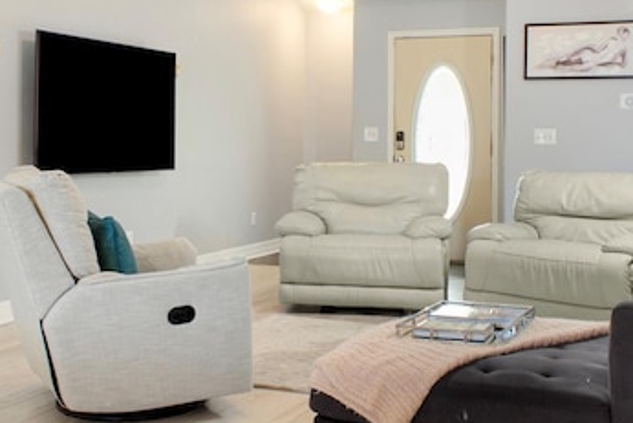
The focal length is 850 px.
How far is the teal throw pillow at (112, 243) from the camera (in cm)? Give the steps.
Edge pixels: (89, 212), (137, 272)
True size ≈ 29.1 cm
Size in pixels = √((137 − 89)² + (272 − 212)²) = 77 px
Distance = focal length × true size ÷ size in pixels = 850 × 29.1 ÷ 77 = 321.2 cm
